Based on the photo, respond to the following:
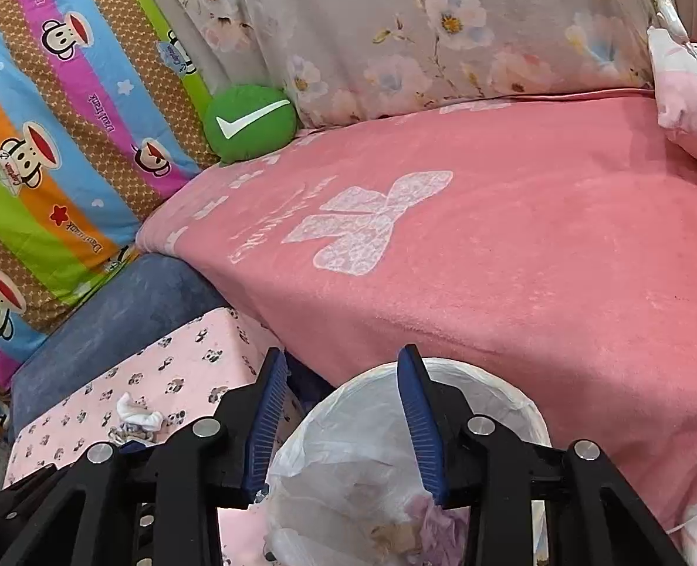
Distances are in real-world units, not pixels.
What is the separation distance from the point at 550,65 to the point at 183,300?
1.04 metres

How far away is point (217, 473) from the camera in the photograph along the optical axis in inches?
2.74

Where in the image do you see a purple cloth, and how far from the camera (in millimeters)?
(436, 534), 339 millimeters

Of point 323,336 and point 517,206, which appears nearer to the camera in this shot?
point 517,206

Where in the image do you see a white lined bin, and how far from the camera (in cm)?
[528,408], 26.2 cm

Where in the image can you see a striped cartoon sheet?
(16, 159)

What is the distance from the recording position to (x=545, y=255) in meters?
0.35

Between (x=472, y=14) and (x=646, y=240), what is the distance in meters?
0.64

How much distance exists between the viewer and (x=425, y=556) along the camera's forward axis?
32.2 centimetres

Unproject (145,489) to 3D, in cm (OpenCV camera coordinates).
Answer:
(-4.5, 4.7, 6.3)

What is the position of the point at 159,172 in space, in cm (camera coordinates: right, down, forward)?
(-65.3, -38.1, 110.0)

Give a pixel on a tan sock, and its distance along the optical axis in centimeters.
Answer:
[392,537], 36.1 centimeters

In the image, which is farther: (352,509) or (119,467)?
(352,509)

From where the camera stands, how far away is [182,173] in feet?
3.85

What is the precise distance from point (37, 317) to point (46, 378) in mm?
307

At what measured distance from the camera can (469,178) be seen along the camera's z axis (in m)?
0.54

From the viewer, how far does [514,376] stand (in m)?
0.31

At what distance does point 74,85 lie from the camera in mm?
766

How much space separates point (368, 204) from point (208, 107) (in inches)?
38.35

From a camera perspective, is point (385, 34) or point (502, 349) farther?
point (385, 34)

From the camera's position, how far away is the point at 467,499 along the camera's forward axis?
6.6cm

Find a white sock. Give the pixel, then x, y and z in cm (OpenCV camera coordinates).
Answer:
(139,414), at (-26.0, 16.8, 38.2)
